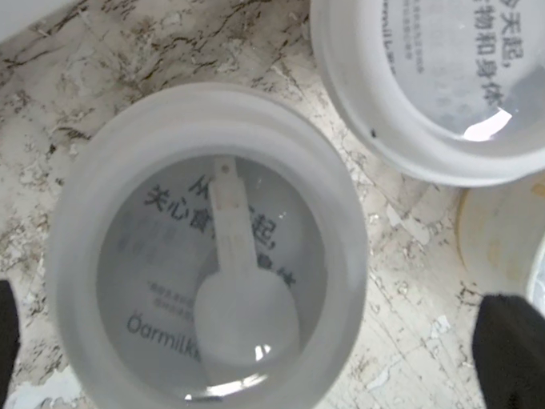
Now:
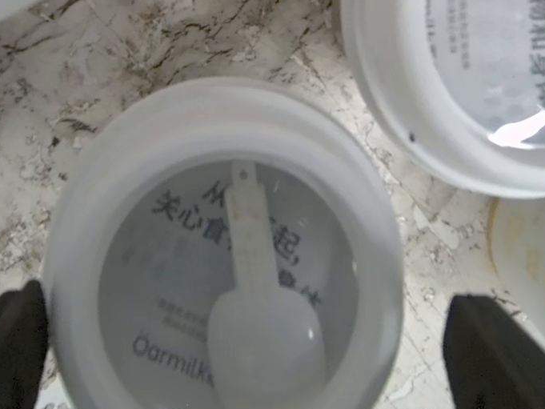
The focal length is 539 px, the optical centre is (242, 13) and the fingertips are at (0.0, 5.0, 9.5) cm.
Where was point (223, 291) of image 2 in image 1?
[208, 274]
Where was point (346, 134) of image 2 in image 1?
[321, 136]
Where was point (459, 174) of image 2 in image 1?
[414, 165]
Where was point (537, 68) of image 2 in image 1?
[482, 71]
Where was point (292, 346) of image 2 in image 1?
[269, 321]
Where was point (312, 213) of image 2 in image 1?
[286, 202]
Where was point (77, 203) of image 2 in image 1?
[73, 201]
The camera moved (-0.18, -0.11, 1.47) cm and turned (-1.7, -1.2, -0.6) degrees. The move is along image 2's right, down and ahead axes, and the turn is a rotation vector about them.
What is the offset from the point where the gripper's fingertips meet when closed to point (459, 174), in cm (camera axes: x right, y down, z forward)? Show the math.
Same point in image 1: (414, 165)
Lens distortion: small
With the camera's turn undone = (414, 165) rotated by (1.7, 1.2, 0.6) degrees = (424, 151)
Shift in x = 424 - 459 = -35 px
Pixels from centre = 424 - 242 = 182 px
Depth = (focal length * move right - pixels from centre * move ahead) / shift = (539 * (-0.18) - 182 * 1.47) / (-35) = (-97.02 - 267.54) / (-35) = -364.56 / (-35) = 10.4 cm
Right of the camera ~ 4.2 cm
Down from the camera ~ 2.9 cm
Offset = (right, down, depth) - fingertips = (4.2, 2.9, 10.4) - (0.0, 5.0, 9.5) = (4.2, -2.1, 0.9) cm
Between the fingers? no
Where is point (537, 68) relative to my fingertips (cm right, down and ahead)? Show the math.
Same point in image 1: (482, 71)
Lens distortion: small
With the camera's turn undone = (482, 71) rotated by (1.7, 1.2, 0.6) degrees = (494, 58)
Shift in x = 494 - 537 = -43 px
Pixels from centre = 494 - 242 = 252 px
Depth = (focal length * move right - pixels from centre * move ahead) / shift = (539 * (-0.18) - 252 * 1.47) / (-43) = (-97.02 - 370.44) / (-43) = -467.46 / (-43) = 10.9 cm
Right of the camera = (x - centre x) * depth / focal length = (537 - 242) * 10.9 / 539 = 6.0 cm
Down from the camera = (y - centre y) * depth / focal length = (68 - 13) * 10.9 / 539 = 1.1 cm
Offset = (right, down, depth) - fingertips = (6.0, 1.1, 10.9) - (0.0, 5.0, 9.5) = (6.0, -3.9, 1.4) cm
Between the fingers? no
